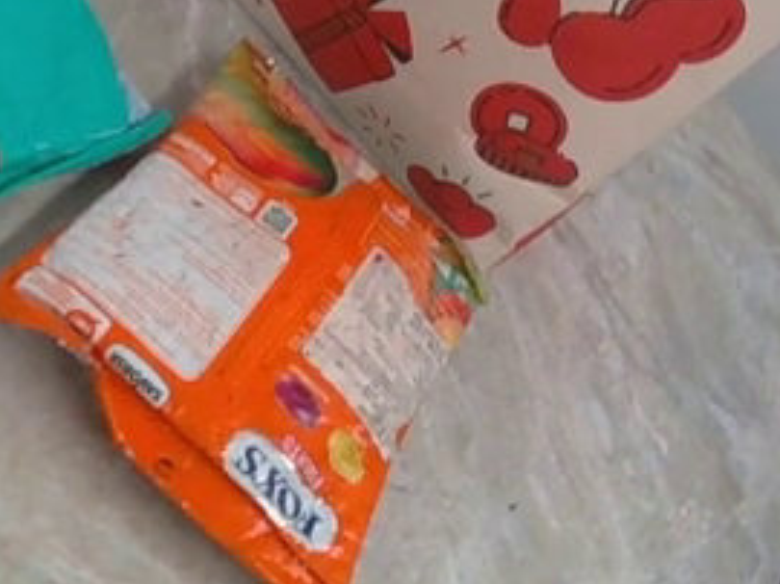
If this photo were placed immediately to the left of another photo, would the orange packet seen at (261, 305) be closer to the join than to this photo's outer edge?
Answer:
no
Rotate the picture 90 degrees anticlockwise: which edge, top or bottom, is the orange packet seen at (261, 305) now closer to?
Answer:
bottom
